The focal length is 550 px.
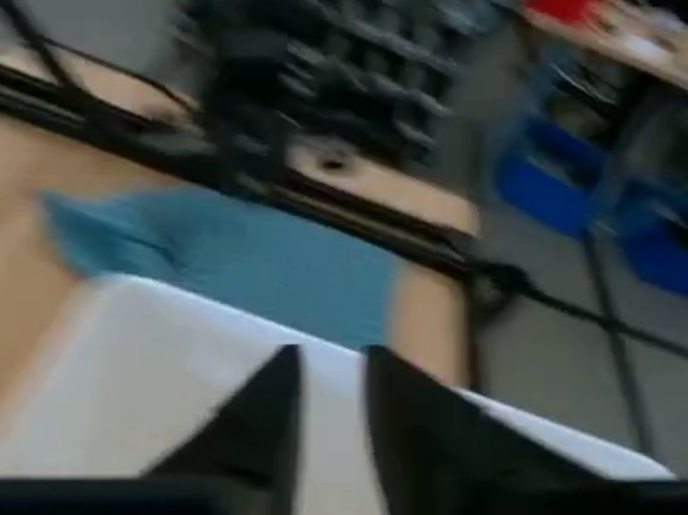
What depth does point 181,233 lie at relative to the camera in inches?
23.23

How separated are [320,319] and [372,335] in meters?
0.06

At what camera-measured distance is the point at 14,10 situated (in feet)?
1.90

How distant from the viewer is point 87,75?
777mm

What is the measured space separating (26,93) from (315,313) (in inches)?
19.44

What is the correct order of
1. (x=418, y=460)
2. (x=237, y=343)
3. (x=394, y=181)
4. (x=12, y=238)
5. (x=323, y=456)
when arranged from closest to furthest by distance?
1. (x=418, y=460)
2. (x=237, y=343)
3. (x=323, y=456)
4. (x=12, y=238)
5. (x=394, y=181)

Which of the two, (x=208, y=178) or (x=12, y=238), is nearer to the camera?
(x=12, y=238)

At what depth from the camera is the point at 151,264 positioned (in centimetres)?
55.2

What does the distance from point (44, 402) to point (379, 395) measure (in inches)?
9.37

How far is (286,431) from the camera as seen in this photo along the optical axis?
6.8 cm

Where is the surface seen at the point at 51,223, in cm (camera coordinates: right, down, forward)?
(-32.1, -3.7, 56.1)

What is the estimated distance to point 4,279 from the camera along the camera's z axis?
20.02 inches

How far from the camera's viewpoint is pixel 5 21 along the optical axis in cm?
58.1

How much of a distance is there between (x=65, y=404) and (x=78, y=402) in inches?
0.51

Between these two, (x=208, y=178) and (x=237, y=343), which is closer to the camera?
(x=237, y=343)

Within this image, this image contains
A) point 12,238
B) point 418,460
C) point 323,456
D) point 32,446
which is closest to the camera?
point 418,460

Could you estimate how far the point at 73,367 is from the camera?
0.28m

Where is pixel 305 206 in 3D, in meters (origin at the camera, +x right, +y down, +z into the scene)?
(-0.055, -0.068, 0.732)

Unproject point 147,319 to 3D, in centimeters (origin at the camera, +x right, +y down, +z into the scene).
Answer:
(-11.8, 3.8, 31.5)

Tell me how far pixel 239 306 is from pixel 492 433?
50.8 centimetres

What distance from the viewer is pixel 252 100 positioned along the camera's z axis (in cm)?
45.7

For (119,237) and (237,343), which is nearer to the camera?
(237,343)

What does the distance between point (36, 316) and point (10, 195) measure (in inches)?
7.00
